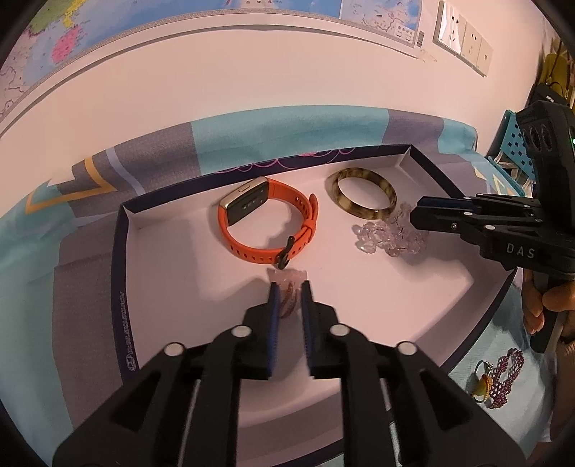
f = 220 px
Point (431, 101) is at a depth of 28.0 cm.
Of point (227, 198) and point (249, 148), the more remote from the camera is point (249, 148).
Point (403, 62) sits 21.0 cm from the camera.
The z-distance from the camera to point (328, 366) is 6.3 cm.
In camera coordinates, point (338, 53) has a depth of 18.4 cm.
